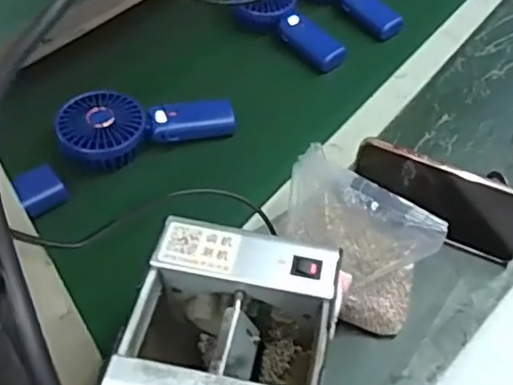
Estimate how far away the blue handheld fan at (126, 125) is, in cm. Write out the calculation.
Endpoints: (58, 144), (230, 101)
Physical size ≈ 19.3 cm
Apparent size = sqrt((230 - 58)^2 + (144 - 101)^2) = 177 px
Focal length ≈ 590 px
Distance from the camera = focal length * physical size / apparent size = 590 * 19.3 / 177 = 64.3 cm
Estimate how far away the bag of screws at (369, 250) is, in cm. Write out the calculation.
Endpoints: (297, 158), (441, 247)
Physical size ≈ 14.9 cm
Apparent size = sqrt((441 - 297)^2 + (247 - 158)^2) = 169 px
Distance from the camera = focal length * physical size / apparent size = 590 * 14.9 / 169 = 52.0 cm
